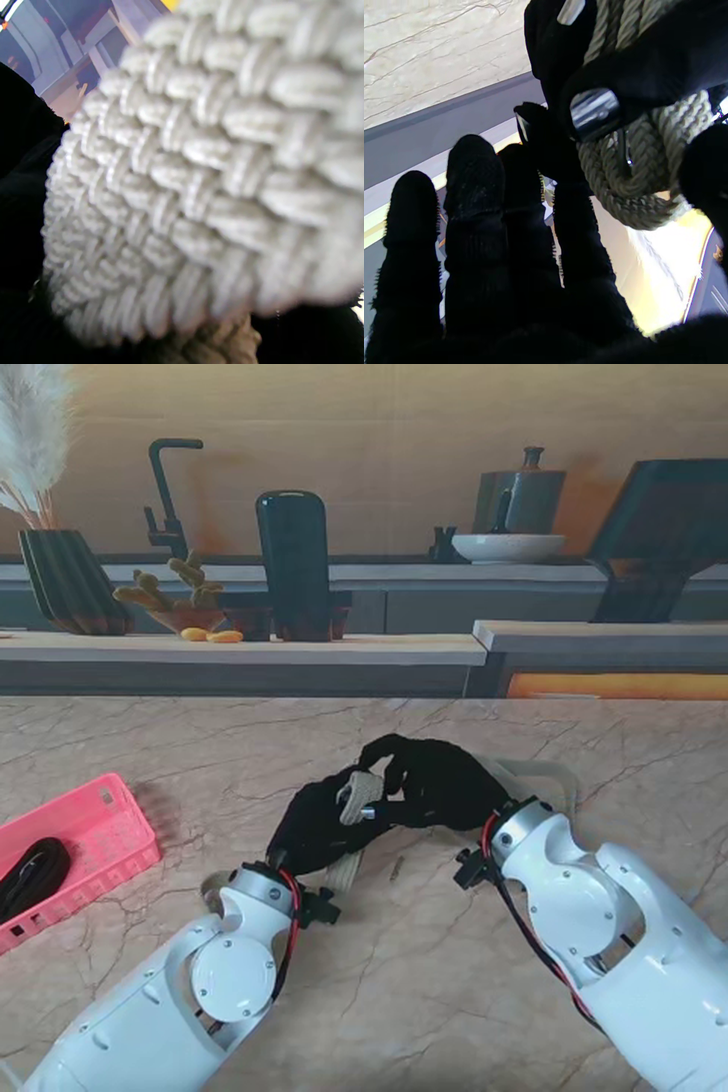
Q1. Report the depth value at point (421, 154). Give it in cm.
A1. about 43.3 cm

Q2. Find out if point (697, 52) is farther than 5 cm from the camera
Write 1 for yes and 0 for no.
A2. 1

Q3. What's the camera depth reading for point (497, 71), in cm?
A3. about 53.1 cm

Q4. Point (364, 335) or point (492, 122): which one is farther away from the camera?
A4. point (492, 122)

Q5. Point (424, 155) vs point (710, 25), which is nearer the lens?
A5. point (710, 25)

